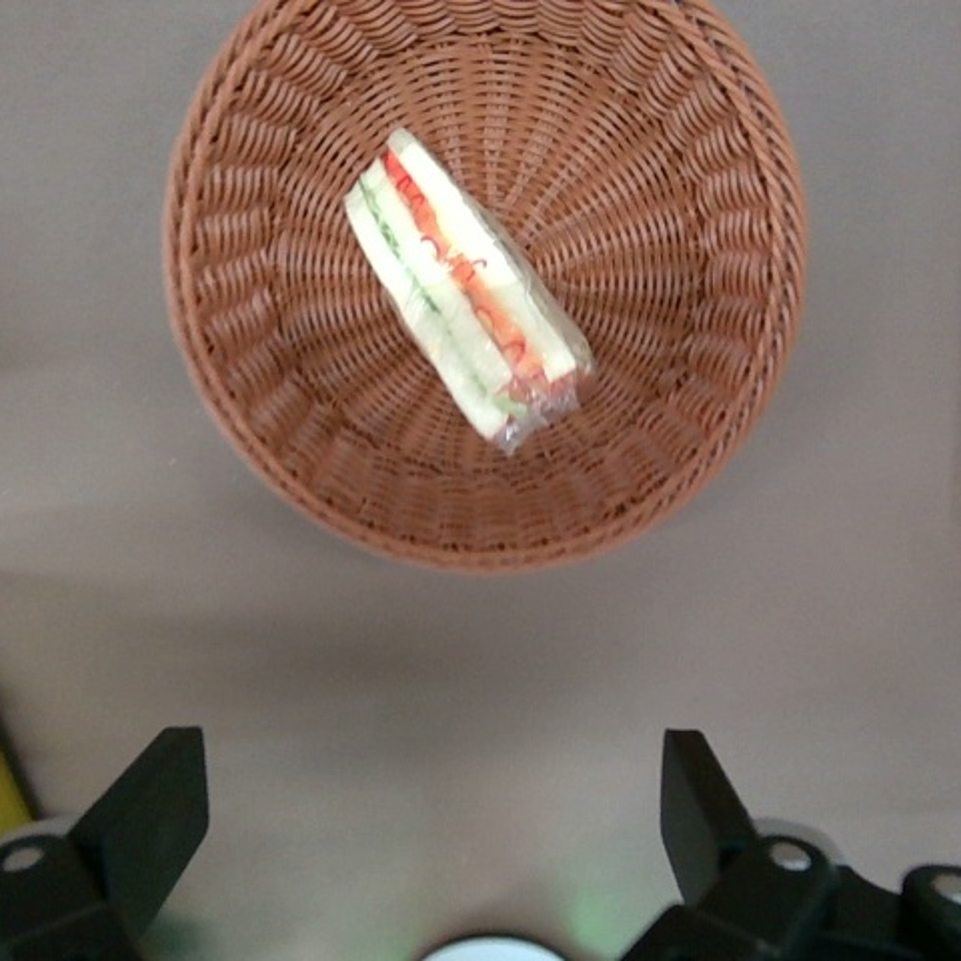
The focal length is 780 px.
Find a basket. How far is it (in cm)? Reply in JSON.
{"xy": [653, 441], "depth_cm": 40.8}
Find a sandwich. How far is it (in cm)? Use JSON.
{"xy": [463, 287], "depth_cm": 31.5}
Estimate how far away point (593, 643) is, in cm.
49.7
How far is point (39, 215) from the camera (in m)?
0.396
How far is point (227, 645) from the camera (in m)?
0.499
